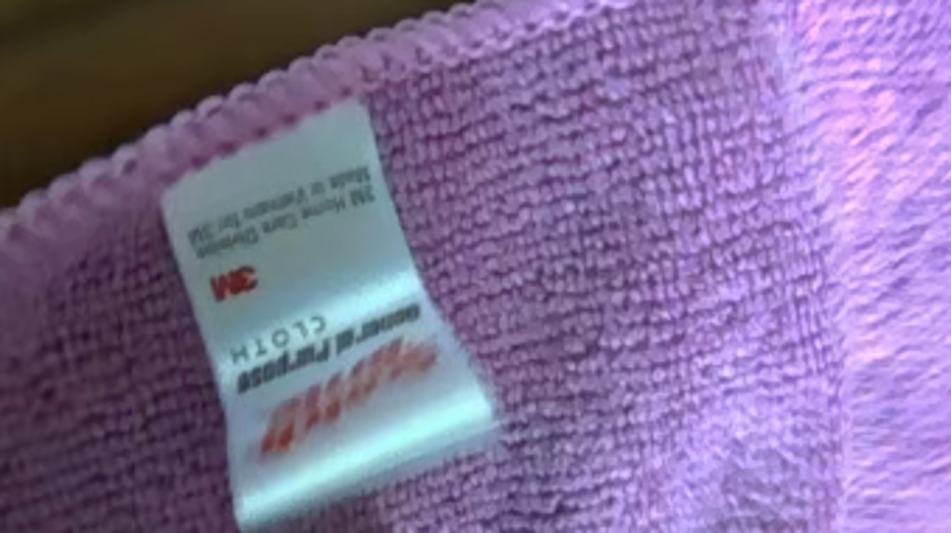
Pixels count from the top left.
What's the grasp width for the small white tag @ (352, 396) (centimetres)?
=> It measures about 2.2 cm.
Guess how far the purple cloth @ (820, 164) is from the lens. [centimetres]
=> 10.1 cm from the camera.
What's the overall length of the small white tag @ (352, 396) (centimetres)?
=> Approximately 3.6 cm.
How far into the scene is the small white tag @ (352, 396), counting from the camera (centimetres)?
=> Depth: 9.2 cm.
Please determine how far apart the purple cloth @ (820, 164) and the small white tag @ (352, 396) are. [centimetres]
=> 5.9 cm
